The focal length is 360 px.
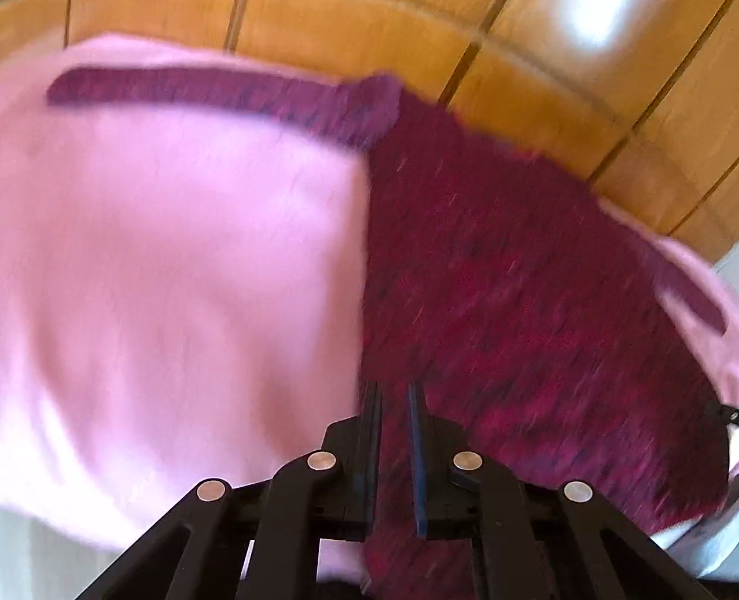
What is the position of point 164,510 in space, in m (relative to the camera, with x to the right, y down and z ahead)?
(-0.092, 0.090, 0.117)

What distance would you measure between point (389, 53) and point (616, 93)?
1.422ft

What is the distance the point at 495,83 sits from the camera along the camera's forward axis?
0.505m

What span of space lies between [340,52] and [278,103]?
259 mm

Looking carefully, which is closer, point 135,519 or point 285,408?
point 135,519

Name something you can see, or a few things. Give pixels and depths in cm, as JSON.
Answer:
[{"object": "small pink garment", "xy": [136, 277], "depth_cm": 17.7}]

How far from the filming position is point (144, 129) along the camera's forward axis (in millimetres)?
250

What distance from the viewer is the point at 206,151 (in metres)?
0.257

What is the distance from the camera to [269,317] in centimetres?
19.4

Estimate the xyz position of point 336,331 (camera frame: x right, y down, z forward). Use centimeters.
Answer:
(-1.9, 1.8, 20.4)

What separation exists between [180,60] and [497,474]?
55.5 cm

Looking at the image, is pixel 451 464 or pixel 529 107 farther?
pixel 529 107

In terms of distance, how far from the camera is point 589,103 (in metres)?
0.504

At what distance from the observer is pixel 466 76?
50.2cm

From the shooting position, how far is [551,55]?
1.462 ft

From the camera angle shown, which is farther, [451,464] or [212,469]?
[212,469]

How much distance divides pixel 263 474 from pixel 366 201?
0.216m

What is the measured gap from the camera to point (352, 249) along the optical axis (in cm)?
24.6
